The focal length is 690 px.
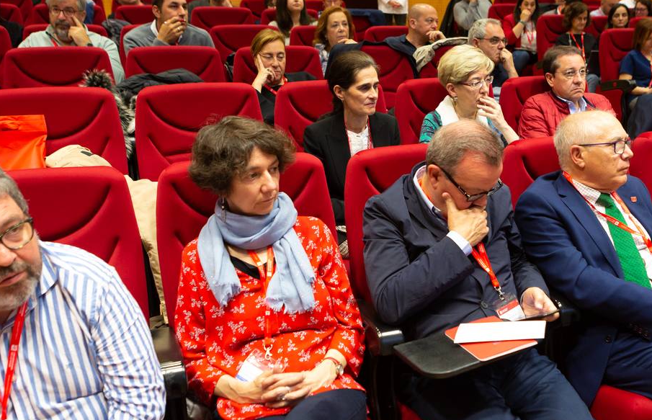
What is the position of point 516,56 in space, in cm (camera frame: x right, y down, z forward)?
(144, -116, 514)

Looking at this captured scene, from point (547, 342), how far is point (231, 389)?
80 centimetres

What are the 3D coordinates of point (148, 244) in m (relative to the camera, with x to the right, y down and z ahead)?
(-0.46, 0.09, 1.85)

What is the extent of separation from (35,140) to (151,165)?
0.39 metres

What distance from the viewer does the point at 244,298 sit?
153 centimetres

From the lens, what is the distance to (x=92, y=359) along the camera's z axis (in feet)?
4.26

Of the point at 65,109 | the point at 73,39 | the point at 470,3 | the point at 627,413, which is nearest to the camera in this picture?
the point at 627,413

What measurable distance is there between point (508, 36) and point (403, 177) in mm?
5149

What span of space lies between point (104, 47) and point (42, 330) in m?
3.09

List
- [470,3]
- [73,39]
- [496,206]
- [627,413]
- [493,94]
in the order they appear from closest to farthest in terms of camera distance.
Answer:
[627,413] < [496,206] < [493,94] < [73,39] < [470,3]

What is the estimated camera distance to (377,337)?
59.0 inches

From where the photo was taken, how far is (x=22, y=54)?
3.37 meters

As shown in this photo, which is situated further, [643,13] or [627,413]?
[643,13]

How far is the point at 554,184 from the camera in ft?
6.05

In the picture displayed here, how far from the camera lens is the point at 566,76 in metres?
2.80

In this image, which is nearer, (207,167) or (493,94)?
(207,167)

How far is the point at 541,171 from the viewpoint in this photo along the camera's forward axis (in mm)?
2099

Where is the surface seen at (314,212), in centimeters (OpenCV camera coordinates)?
(-3, 1, 181)

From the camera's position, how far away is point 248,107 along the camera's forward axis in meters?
2.69

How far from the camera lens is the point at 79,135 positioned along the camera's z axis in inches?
106

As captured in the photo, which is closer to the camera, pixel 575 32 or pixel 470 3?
pixel 575 32

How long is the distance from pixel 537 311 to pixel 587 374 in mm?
227

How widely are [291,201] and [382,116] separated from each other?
3.75ft
